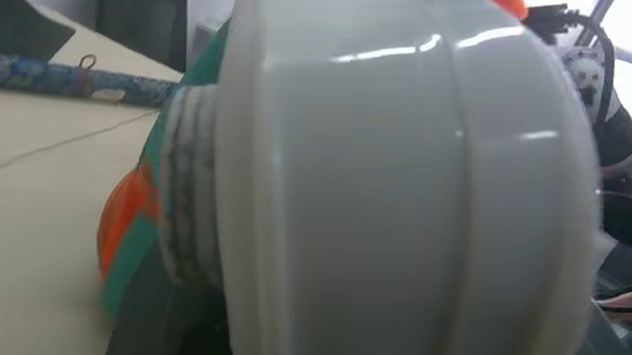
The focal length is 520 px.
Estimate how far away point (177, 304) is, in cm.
6.2
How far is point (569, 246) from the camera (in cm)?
5.2
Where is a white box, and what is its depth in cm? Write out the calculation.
Location: (398, 203)
Opposite edges: (216, 159), (596, 159)
Size in the image = 596 - 216 = 380 px
Physical size ≈ 4.1 cm
Distance = focal length * physical size / size in the image = 520 * 4.1 / 380 = 5.6 cm
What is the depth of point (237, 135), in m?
0.057
